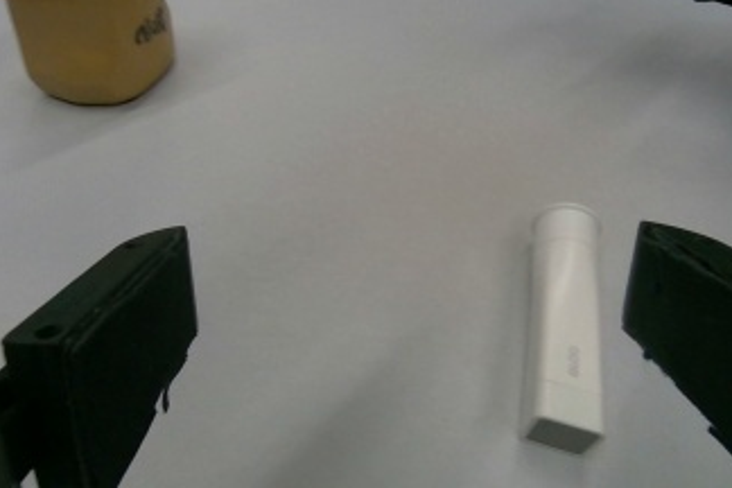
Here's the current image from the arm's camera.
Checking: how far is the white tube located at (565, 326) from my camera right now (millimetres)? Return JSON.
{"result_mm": 158}
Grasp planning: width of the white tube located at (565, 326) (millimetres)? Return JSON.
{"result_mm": 22}
